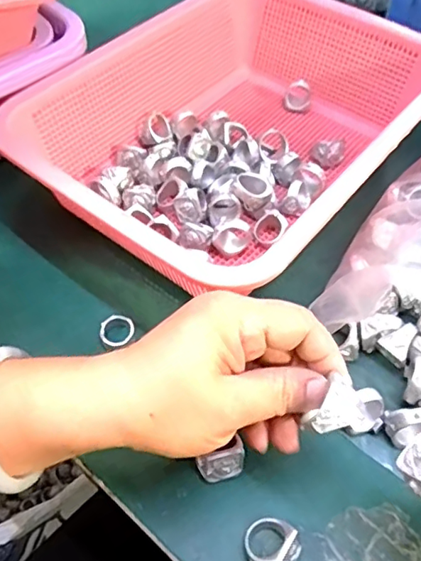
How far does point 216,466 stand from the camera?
0.954 feet

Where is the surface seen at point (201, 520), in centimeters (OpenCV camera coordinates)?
(-0.5, 12.7, 29.1)

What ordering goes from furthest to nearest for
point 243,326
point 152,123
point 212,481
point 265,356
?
point 152,123 → point 212,481 → point 265,356 → point 243,326

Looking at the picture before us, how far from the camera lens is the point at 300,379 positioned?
0.249 metres

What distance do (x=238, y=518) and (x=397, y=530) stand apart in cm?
8.4

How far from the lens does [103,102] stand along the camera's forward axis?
420mm

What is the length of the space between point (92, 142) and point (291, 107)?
0.188m

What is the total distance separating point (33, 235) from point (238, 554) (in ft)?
0.866

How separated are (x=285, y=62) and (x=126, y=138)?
176mm

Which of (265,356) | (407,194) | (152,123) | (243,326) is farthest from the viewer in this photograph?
(152,123)

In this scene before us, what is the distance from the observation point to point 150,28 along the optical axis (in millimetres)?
429

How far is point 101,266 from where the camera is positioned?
0.388 meters

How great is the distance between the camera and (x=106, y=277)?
384 millimetres

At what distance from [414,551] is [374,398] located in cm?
7.8

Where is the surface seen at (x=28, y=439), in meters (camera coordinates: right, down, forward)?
(-0.080, 0.069, 0.240)

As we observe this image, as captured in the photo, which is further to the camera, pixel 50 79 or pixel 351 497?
pixel 50 79

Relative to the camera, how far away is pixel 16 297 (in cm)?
37.5

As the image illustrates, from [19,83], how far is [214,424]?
0.281 m

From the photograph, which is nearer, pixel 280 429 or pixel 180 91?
pixel 280 429

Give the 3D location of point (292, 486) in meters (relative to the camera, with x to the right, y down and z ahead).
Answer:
(0.045, 0.112, 0.300)

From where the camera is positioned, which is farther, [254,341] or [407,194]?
[407,194]

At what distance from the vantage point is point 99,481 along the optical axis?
0.987 ft

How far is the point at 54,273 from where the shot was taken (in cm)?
38.9
